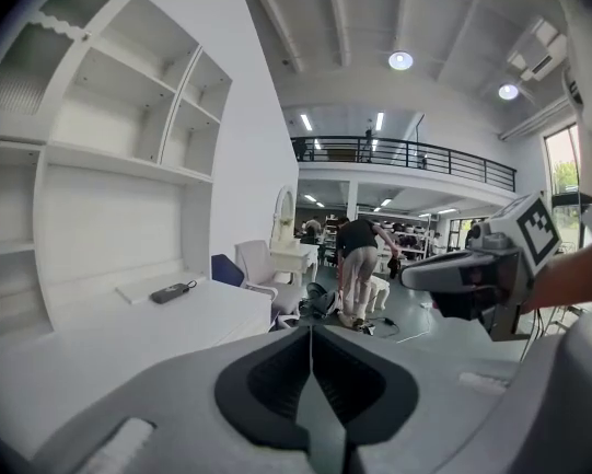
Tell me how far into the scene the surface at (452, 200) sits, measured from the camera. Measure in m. 4.04 meters.
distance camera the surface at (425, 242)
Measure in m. 3.64 meters.
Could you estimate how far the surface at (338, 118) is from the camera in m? 4.61 meters.
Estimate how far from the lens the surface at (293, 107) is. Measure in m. 4.72 meters.
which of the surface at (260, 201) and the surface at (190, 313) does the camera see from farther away The surface at (260, 201).
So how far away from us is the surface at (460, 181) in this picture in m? 3.30 meters.
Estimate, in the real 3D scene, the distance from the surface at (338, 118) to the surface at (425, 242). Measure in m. 4.61 meters.
